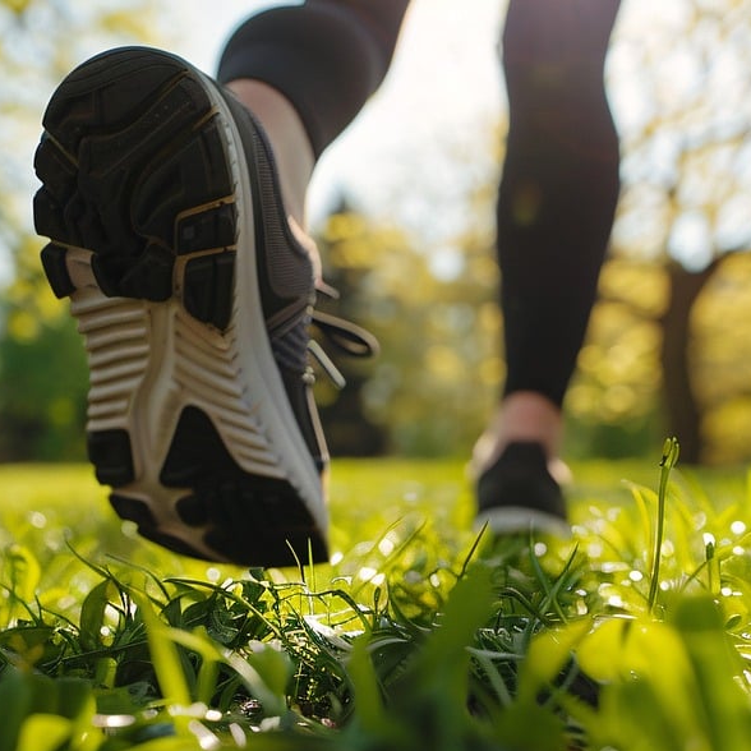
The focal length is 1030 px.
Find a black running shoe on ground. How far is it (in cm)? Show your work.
Pixel: (183, 308)
Edge pixels: (119, 53), (252, 563)
Span in pixels = √((252 - 119)² + (563 - 53)²) = 527 px
Real span ≈ 26.0 cm
Depth = focal length × real span / span in pixels = 1030 × 26.0 / 527 = 50.8 cm
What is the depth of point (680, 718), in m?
0.252
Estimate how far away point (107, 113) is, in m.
0.461
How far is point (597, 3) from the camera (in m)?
0.693
